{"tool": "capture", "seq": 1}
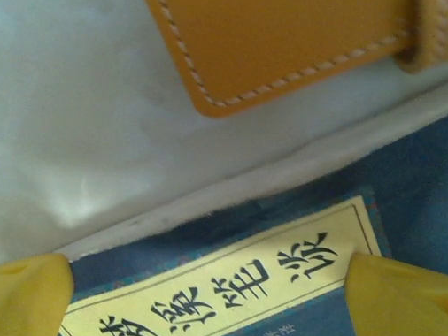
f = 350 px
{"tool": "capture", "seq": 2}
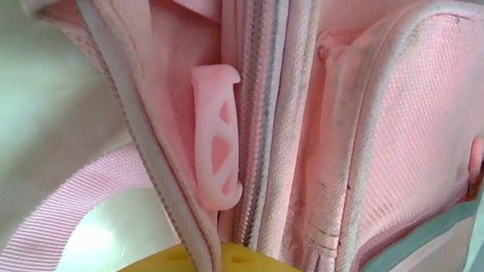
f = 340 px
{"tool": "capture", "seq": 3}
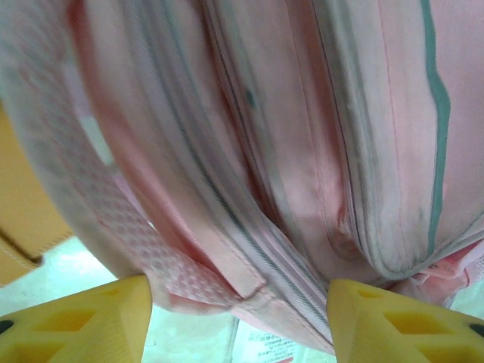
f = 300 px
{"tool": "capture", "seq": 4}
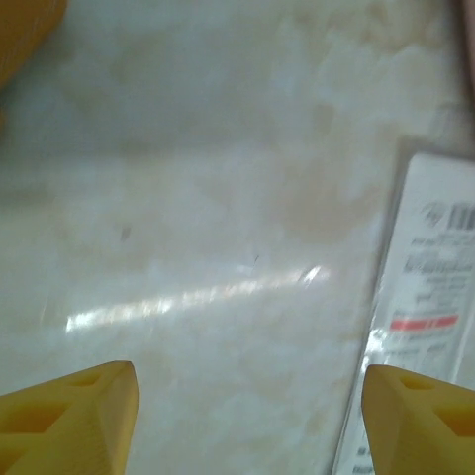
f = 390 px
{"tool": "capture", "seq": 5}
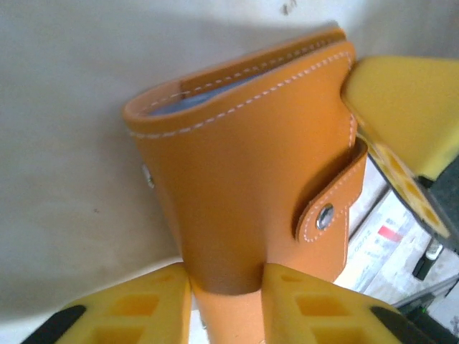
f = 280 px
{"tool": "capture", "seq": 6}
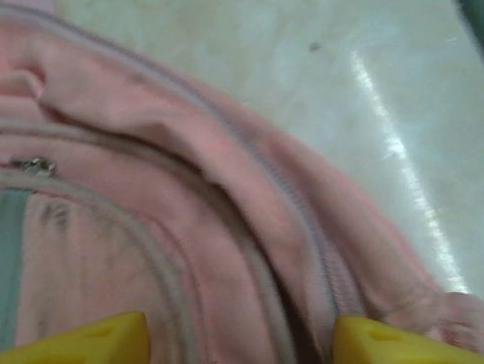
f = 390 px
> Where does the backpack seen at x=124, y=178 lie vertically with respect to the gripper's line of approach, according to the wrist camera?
Shift 1.9 centimetres up to line up.
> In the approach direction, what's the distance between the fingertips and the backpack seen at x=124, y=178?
Approx. 4.8 centimetres.
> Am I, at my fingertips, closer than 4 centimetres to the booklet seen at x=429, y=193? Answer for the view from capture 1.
nope
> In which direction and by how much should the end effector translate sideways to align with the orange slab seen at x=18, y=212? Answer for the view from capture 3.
10.9 centimetres left, roughly.
